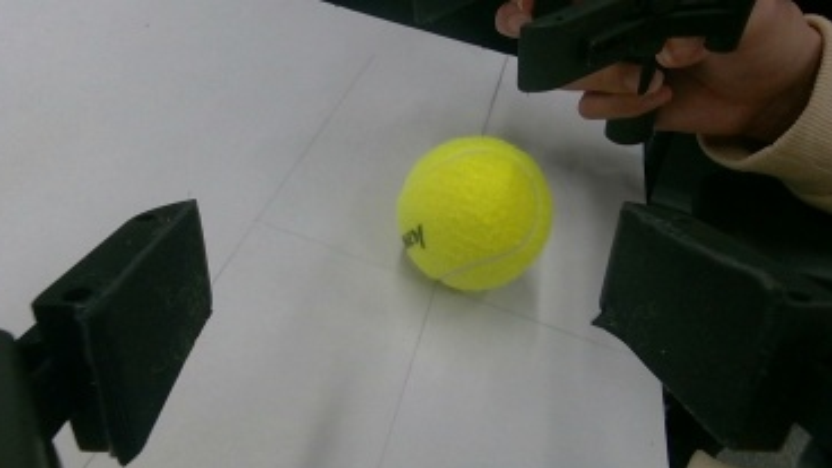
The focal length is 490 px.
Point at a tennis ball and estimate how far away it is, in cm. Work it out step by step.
Location: (473, 209)
Endpoints: (474, 136), (474, 290)
Size in pixels = 290 - 136 = 154 px
Actual size ≈ 6.3 cm
Depth = focal length * actual size / size in pixels = 490 * 6.3 / 154 = 20.0 cm
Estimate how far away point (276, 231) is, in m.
0.236
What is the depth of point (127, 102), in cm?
28.2
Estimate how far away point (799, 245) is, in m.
0.260
